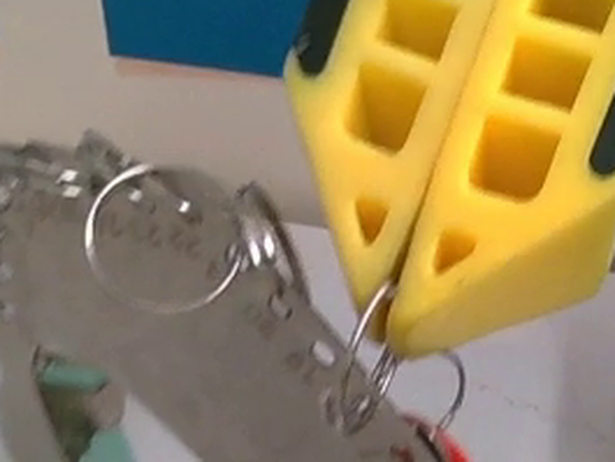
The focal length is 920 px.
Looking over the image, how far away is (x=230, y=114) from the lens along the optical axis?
854 millimetres

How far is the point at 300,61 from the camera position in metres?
0.132

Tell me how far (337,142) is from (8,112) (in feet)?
2.815

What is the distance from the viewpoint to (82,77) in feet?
2.899

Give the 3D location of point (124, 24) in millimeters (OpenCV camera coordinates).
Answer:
(-158, -178, 843)

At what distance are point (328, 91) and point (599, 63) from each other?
0.037 metres

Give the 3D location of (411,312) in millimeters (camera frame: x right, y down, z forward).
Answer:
(14, 11, 122)

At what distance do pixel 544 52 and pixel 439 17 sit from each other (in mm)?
16

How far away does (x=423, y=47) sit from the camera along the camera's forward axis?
5.20 inches

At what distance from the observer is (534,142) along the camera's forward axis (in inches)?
4.76

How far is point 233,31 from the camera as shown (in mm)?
813

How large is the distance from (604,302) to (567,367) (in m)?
0.097

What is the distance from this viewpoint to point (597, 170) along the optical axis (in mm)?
116

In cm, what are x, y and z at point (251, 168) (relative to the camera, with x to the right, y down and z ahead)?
(-5.0, -5.6, 87.5)

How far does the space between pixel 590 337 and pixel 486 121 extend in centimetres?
62.7

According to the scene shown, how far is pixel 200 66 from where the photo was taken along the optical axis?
839mm

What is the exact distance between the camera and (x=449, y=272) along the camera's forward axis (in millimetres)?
121
